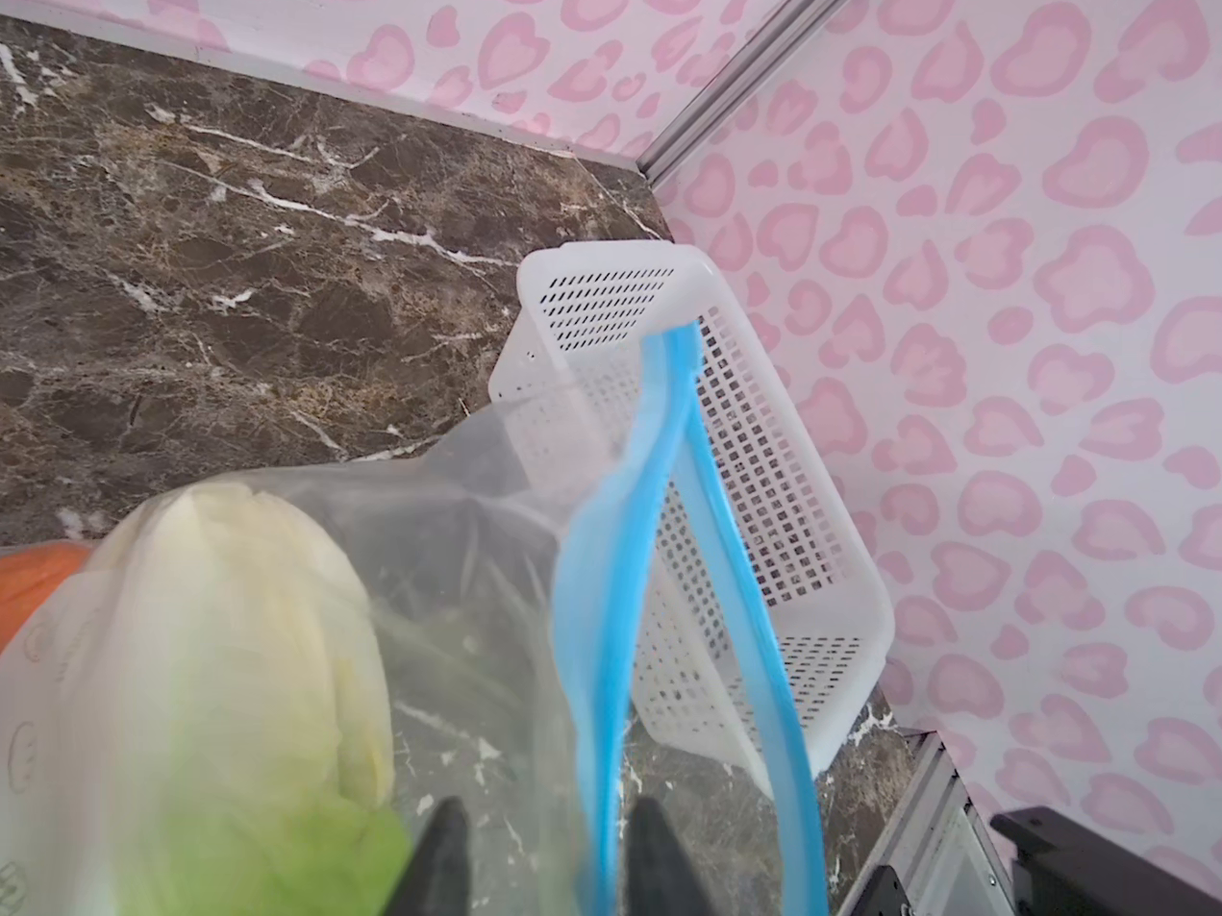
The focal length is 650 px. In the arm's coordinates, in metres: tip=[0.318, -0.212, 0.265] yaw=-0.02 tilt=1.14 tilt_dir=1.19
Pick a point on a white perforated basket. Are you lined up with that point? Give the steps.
White perforated basket: at (598, 291)
Going straight down, the gripper lands at: (157, 875)
Error right in the picture ≈ 0.189 m
Error up in the picture ≈ 0.361 m
Picture right, in the arm's axes = (cos(yaw), sin(yaw)) = (cos(-0.02), sin(-0.02)) = (1.000, -0.020)
Picture up, in the arm's axes = (-sin(yaw), cos(yaw)) = (0.020, 1.000)
Move = error right × picture right + error up × picture up = 0.189 × (1.000, -0.020) + 0.361 × (0.020, 1.000) = (0.196, 0.357) m
Goal = tip + move = (0.318, -0.212) + (0.196, 0.357) = (0.514, 0.145) m
Length of the move = √(0.196² + 0.357²) = 0.407 m
Lined up (within 0.02 m)? 0.407 ≥ 0.02, so no
